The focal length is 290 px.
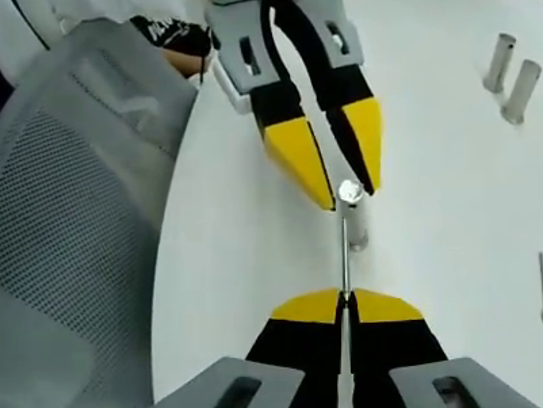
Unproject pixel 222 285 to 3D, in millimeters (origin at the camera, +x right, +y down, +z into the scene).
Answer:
(-36, 58, 197)

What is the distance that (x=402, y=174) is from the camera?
201 millimetres

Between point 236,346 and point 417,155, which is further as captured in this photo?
point 417,155

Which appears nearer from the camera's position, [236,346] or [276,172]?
[236,346]

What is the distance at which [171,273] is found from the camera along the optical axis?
0.696ft

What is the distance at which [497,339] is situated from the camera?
0.403ft

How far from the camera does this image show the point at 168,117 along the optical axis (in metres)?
0.306

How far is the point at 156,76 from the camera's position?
29.3 centimetres

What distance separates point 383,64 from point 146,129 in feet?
0.892

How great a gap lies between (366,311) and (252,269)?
0.374ft

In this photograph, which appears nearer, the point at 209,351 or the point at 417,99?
the point at 209,351

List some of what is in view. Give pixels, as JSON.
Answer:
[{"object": "mesh office chair", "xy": [57, 237]}, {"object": "cotter pin", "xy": [344, 255]}]

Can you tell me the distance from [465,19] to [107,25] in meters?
0.494

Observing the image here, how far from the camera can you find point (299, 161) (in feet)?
0.425

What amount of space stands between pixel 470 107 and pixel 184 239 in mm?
284

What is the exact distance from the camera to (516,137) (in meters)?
0.183

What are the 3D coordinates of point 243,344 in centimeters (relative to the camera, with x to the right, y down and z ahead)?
(-2.2, 9.2, 17.2)

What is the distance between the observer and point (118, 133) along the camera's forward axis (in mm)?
255
